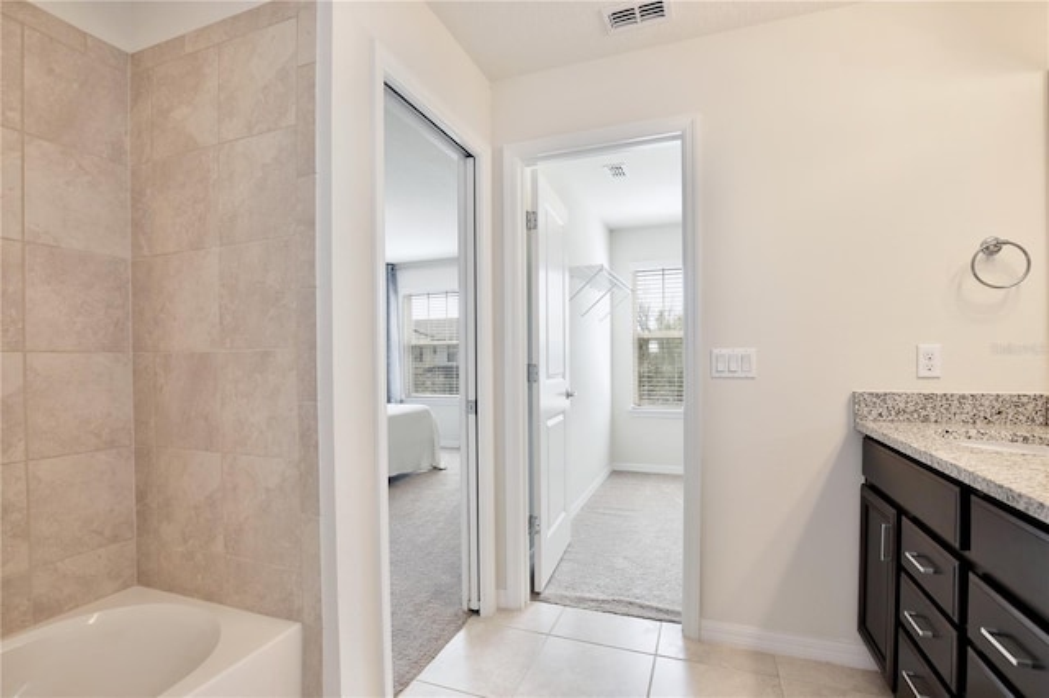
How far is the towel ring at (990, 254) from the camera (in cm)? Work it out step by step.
Edges: (969, 263), (1032, 263)
Real size ≈ 21.9 cm
Size in the image = 1032 - 969 = 63 px
Focal length ≈ 490 px
Depth = focal length * real size / size in the image = 490 * 21.9 / 63 = 170.3 cm
